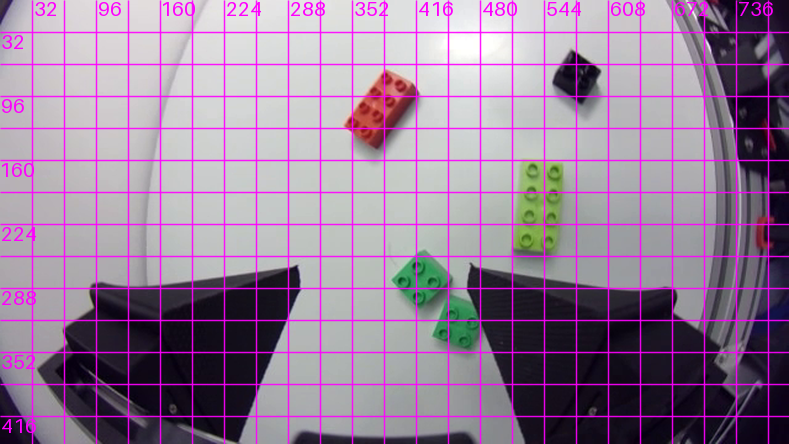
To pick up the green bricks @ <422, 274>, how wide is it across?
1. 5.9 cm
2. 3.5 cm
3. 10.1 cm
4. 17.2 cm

2. 3.5 cm

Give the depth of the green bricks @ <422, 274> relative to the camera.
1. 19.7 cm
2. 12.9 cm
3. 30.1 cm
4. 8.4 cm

1. 19.7 cm

